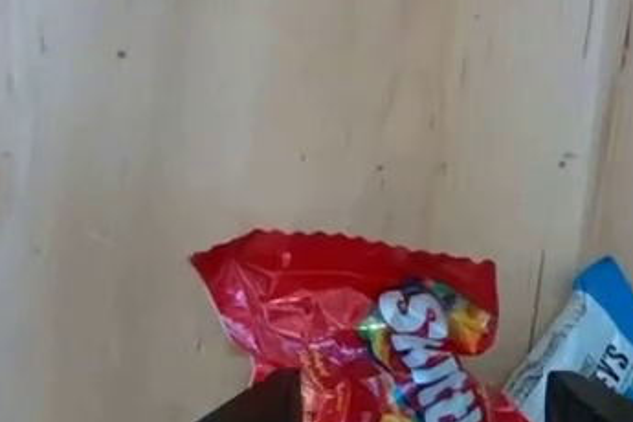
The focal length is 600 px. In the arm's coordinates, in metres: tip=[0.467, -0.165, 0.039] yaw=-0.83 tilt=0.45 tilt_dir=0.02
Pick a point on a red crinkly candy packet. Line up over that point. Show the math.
Red crinkly candy packet: at (356, 310)
Where the gripper would land: (408, 386)
Error right in the picture: about -0.011 m
Error up in the picture: about 0.015 m
Picture right, in the arm's axes = (cos(yaw), sin(yaw)) = (cos(-0.83), sin(-0.83)) = (0.675, -0.738)
Picture up, in the arm's axes = (-sin(yaw), cos(yaw)) = (0.738, 0.675)
Move = error right * picture right + error up * picture up = -0.011 * (0.675, -0.738) + 0.015 * (0.738, 0.675) = (0.004, 0.018) m
Target = tip + move = (0.467, -0.165) + (0.004, 0.018) = (0.471, -0.147) m
Length of the move = sqrt(0.004^2 + 0.018^2) = 0.018 m
Already lined up (within 0.02 m)? 0.018 < 0.02, so yes
